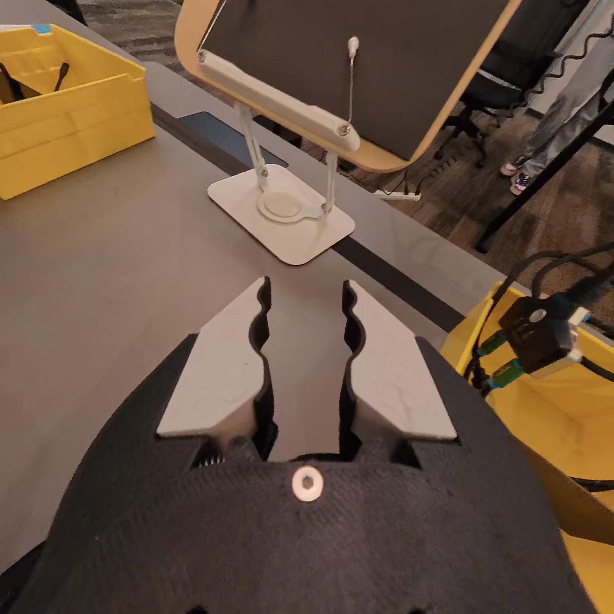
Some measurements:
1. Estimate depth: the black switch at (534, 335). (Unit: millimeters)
227
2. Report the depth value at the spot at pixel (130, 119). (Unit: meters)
0.445
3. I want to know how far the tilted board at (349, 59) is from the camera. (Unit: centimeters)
26.4
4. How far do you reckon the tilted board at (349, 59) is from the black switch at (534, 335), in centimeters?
32.2
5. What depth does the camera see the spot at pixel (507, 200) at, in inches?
77.6
